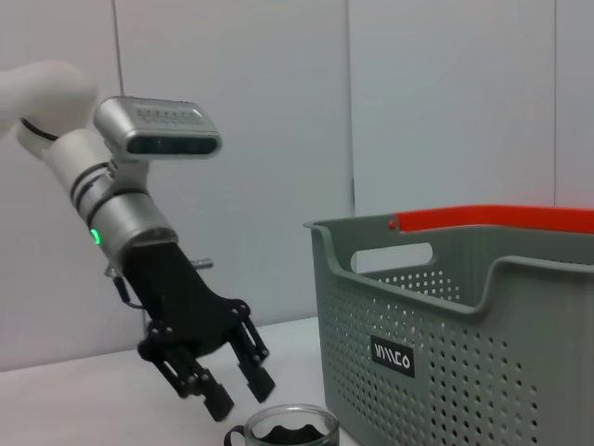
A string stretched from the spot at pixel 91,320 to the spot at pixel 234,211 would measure 271 mm.
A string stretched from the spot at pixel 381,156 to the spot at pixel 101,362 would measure 515 mm.
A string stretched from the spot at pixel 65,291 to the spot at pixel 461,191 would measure 585 mm.
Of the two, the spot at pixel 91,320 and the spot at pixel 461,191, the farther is the spot at pixel 91,320.
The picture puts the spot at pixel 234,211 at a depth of 908 mm.
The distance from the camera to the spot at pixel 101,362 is 796 mm.
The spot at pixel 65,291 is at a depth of 838 mm.
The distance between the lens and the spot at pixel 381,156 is 886 mm.
